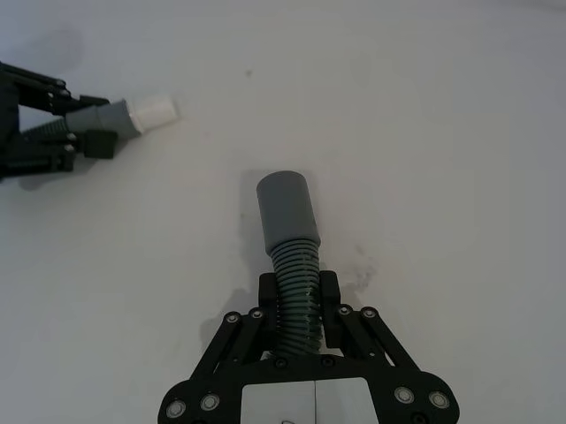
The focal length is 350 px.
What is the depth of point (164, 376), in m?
0.171
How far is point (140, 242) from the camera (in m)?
0.197
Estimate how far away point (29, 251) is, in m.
0.196
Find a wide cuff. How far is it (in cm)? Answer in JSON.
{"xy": [284, 206], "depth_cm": 17.1}
